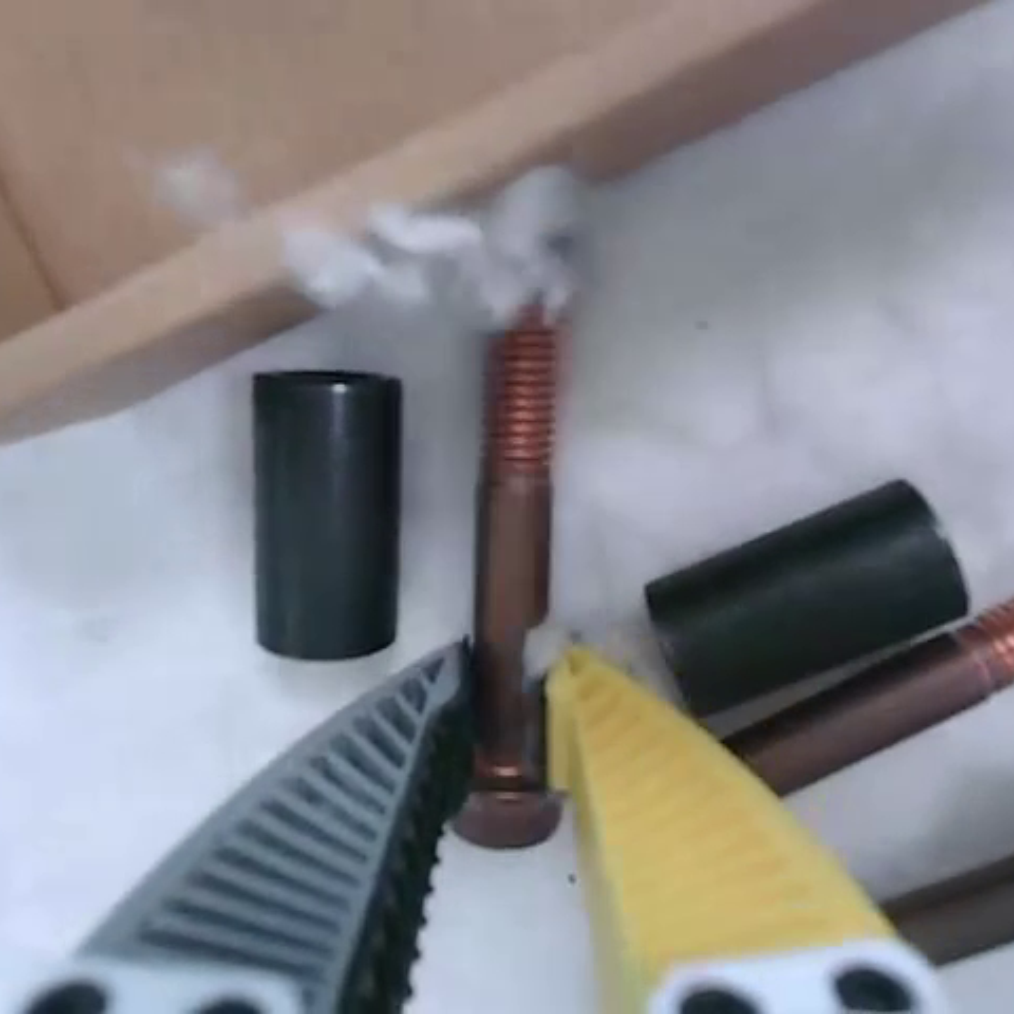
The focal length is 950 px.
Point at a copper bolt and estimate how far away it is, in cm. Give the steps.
Pixel: (518, 527)
Edges: (505, 848), (540, 313)
Apparent size = √((540 - 505)² + (848 - 313)²) = 536 px
Physical size ≈ 6.9 cm
Distance from the camera = focal length × physical size / apparent size = 950 × 6.9 / 536 = 12.2 cm
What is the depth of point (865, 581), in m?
0.111
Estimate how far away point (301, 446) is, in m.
0.112
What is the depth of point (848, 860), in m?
0.135
